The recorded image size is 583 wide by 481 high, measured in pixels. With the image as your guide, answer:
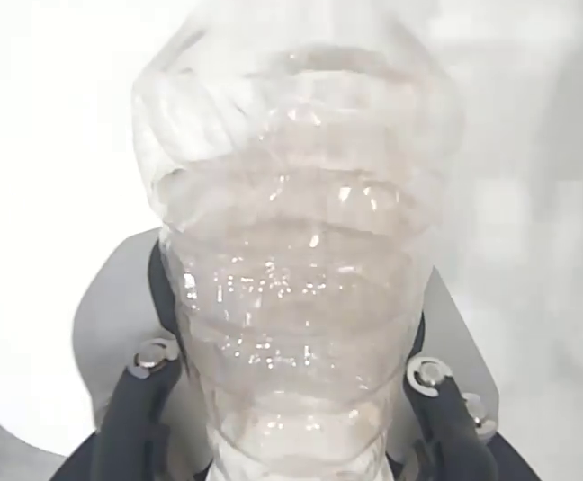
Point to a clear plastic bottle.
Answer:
[294,152]

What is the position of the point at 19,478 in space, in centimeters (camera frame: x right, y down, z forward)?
(-94.4, 82.0, 140.4)

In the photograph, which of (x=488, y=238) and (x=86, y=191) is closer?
(x=488, y=238)

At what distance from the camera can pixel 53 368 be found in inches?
9.21

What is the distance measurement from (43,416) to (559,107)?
0.993 feet

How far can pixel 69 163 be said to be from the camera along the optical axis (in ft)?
0.60

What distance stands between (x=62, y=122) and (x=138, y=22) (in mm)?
53

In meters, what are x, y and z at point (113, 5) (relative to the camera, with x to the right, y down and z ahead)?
(-0.062, -0.082, 0.154)

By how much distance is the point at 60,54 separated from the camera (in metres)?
0.17

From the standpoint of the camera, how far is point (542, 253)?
0.460 feet

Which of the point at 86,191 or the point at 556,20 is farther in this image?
the point at 86,191

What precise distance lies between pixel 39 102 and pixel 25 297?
0.10 meters

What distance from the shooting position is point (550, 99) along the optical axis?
0.13 m

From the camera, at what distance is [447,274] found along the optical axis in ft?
0.50

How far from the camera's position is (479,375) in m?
0.10

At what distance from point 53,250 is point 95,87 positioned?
8.1cm

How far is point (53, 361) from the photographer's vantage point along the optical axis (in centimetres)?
23.2

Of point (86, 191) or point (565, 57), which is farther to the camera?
point (86, 191)
